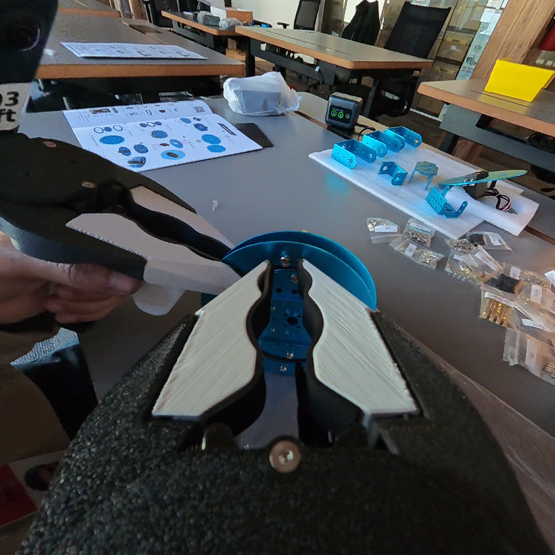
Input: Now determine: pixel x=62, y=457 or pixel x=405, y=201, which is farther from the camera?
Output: pixel x=405, y=201
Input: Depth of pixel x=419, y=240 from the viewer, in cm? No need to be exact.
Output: 36
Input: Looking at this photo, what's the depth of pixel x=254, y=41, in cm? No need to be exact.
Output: 199
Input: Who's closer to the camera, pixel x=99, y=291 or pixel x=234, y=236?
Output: pixel x=99, y=291
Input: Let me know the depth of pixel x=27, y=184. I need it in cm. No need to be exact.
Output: 14
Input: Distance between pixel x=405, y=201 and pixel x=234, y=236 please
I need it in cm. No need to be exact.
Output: 29
